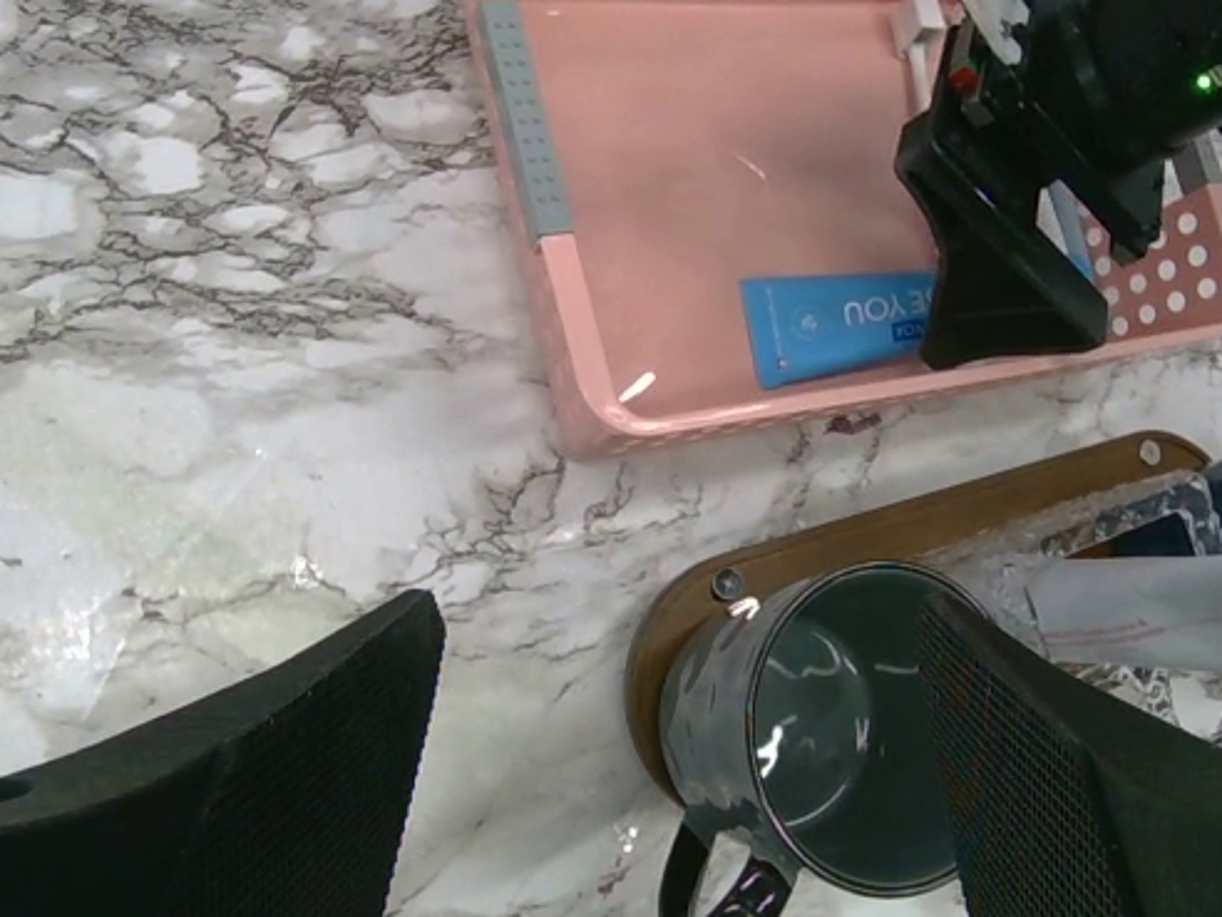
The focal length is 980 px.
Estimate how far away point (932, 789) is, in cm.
30.3
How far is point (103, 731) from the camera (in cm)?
29.4
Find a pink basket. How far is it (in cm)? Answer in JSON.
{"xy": [694, 70], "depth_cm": 41.4}
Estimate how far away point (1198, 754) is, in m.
0.086
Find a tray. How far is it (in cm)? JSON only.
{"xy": [942, 518], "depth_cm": 39.1}
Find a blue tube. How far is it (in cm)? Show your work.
Position in the image: (815, 329)
Endpoints: (836, 276), (842, 370)
Apparent size = sqrt((842 - 836)^2 + (370 - 276)^2) = 94 px
True size ≈ 4.0 cm
Depth = focal length * true size / apparent size = 980 * 4.0 / 94 = 41.7 cm
